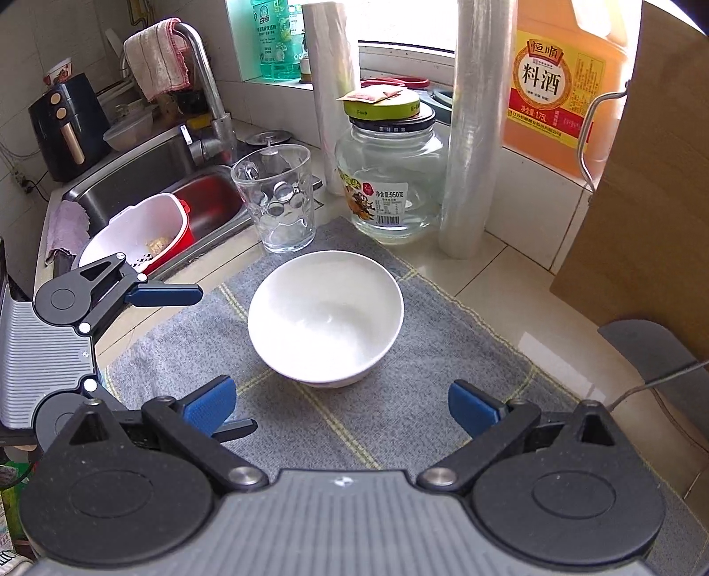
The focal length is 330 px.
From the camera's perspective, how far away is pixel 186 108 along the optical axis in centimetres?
71.5

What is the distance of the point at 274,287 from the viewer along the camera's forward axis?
26.0 centimetres

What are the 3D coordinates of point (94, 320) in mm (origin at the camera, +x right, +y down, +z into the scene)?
(-149, 11, 160)

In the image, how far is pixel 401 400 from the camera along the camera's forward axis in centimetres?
23.9

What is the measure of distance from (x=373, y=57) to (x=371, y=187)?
339 mm

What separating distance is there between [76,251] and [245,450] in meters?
0.56

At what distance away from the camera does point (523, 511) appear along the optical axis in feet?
0.13

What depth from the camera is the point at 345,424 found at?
0.754 feet

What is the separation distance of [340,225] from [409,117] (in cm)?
15.1

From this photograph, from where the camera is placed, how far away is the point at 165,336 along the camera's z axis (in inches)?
11.62

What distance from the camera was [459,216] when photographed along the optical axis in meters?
0.30

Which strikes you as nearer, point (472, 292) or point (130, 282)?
point (130, 282)

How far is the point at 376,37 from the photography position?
1.445ft

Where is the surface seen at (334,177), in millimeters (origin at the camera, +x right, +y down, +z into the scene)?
(-10, -157, 401)

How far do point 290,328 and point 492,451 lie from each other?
223 mm

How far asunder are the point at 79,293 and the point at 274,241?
21.3 cm

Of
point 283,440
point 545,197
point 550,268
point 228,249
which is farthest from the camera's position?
point 228,249

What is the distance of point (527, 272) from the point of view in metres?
0.31

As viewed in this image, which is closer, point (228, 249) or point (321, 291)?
point (321, 291)

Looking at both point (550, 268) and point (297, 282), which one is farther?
point (550, 268)

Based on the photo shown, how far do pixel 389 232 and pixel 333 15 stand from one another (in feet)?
0.81

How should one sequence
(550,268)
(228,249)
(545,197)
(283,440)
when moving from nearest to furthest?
(283,440), (545,197), (550,268), (228,249)

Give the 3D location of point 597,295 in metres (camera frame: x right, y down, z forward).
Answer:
(0.190, -0.005, 0.196)
